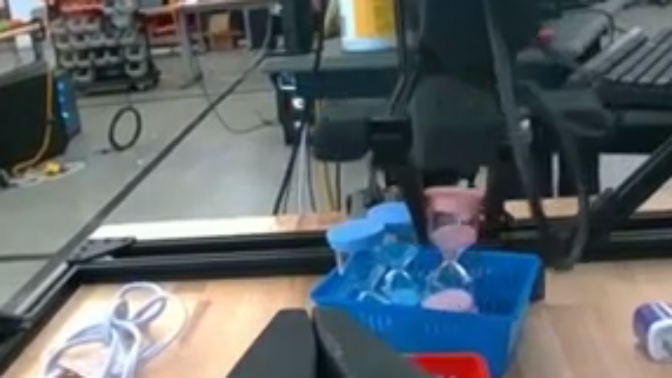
> Find the distance between the surface at [518, 217] and the camera.
79.0 cm
> Find the distance between the surface at [325, 132] and the camera.
51.0 cm
> Find the distance between the surface at [442, 207] and the camera.
55.0 cm
> Find the distance between the surface at [273, 62] and the camera.
116.9 cm
> Find the distance between the surface at [334, 1] and the camera.
117.0 cm
